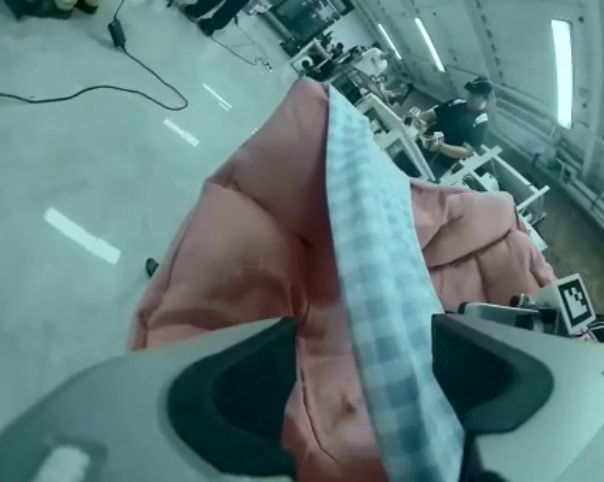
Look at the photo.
the distant person seen at <458, 111> camera depth - 125 cm
pixel <555, 255> or pixel <160, 221> in front - pixel <160, 221>
estimated depth of pixel <454, 228> - 41 cm
sensor-to-pixel <424, 254> distance - 44 cm
camera-nearest of pixel <173, 281> and pixel <223, 80> - pixel <173, 281>
pixel <530, 264> depth (from camera) - 34 cm
measured distance pixel <173, 281> to the distant person seen at <458, 111> - 206 cm
